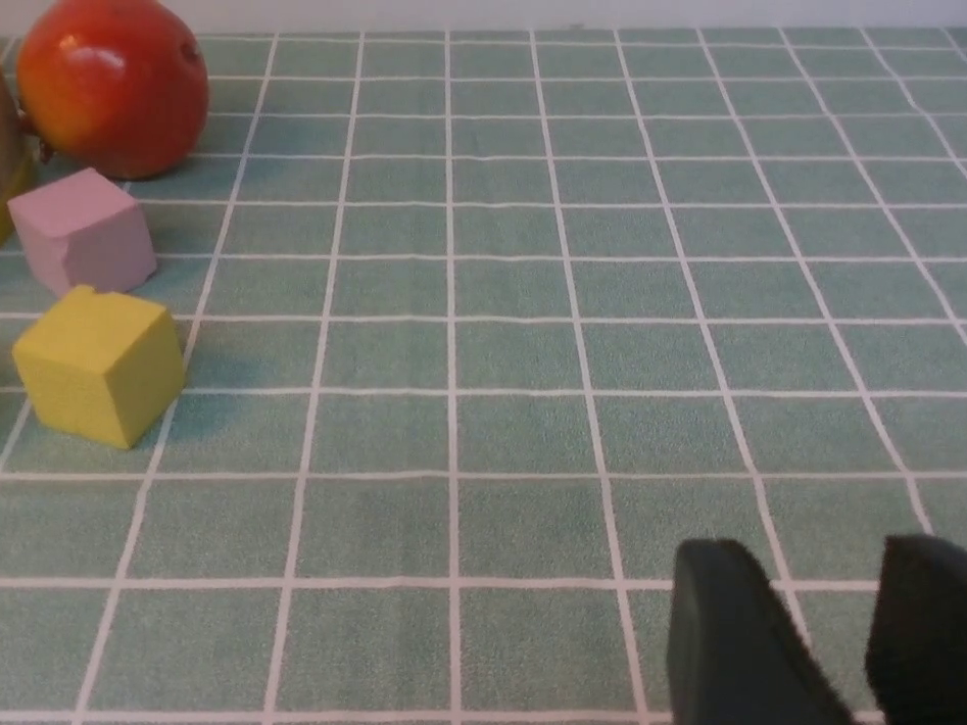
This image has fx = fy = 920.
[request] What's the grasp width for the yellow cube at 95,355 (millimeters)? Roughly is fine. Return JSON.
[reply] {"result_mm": 55}
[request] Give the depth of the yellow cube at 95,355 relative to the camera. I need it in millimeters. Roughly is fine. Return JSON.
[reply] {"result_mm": 289}
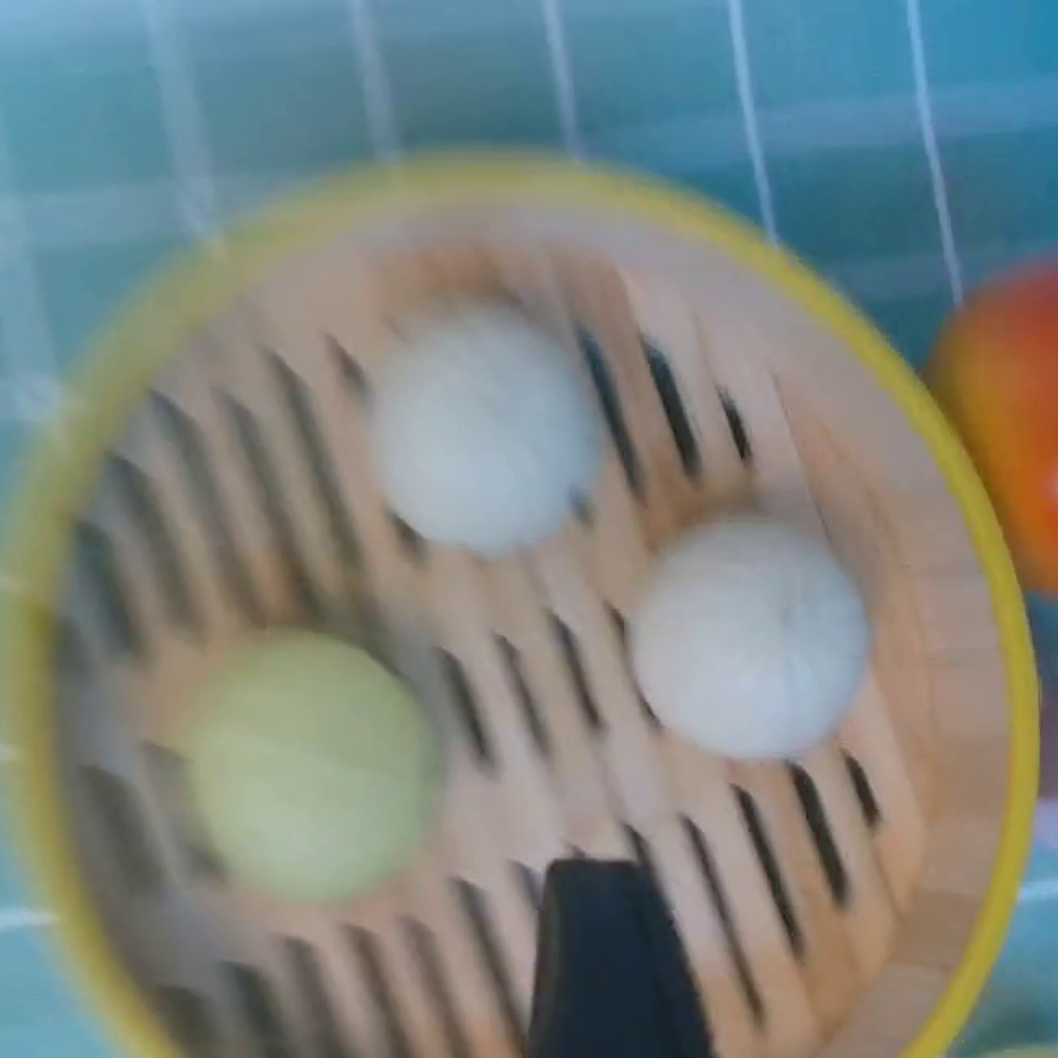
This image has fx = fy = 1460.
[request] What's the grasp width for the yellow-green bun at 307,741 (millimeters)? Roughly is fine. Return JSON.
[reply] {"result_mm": 53}
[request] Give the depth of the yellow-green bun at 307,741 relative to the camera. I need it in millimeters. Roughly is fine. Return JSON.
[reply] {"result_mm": 299}
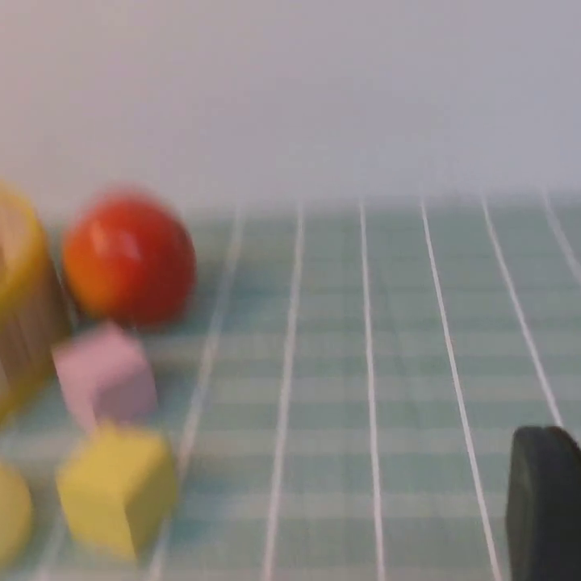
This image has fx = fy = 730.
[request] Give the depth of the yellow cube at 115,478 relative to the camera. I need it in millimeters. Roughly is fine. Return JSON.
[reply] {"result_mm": 315}
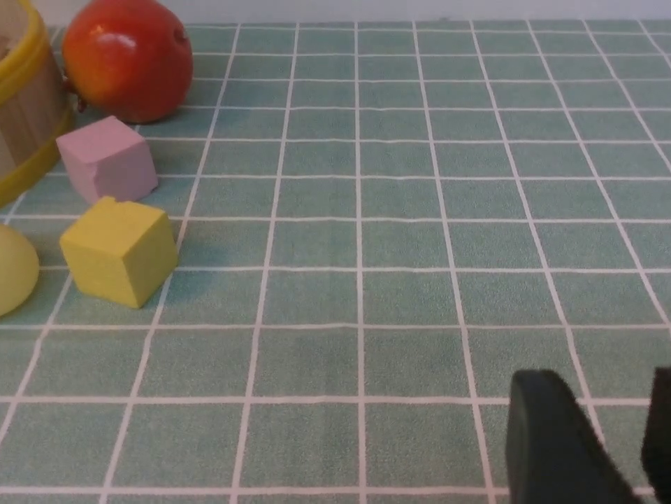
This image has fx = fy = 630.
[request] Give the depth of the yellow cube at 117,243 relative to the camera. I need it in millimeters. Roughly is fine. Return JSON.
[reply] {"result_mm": 290}
